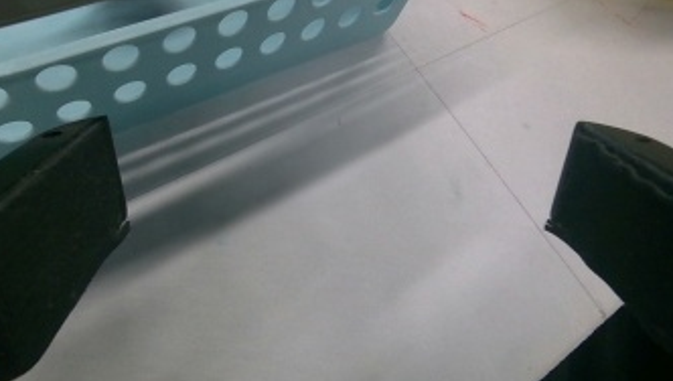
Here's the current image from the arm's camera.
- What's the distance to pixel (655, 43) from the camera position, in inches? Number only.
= 8.5
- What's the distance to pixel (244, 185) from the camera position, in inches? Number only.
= 5.4
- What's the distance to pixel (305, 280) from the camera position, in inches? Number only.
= 5.2
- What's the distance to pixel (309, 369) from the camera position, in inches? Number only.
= 4.8
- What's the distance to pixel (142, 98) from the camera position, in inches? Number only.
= 4.8
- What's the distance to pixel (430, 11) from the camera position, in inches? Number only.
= 7.4
